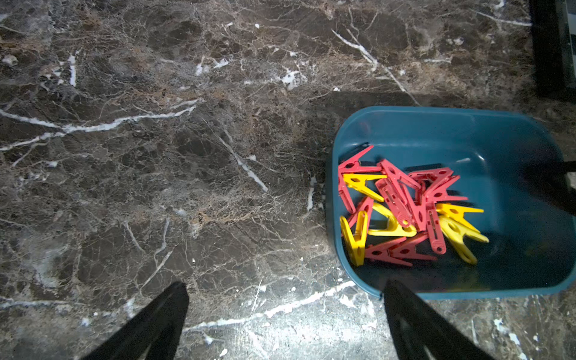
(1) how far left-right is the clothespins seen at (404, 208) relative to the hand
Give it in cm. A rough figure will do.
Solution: 14 cm right
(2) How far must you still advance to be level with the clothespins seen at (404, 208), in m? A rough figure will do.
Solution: 0.13 m
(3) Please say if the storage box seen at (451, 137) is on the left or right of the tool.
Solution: right
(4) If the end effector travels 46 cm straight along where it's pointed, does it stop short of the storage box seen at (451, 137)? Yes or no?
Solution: no
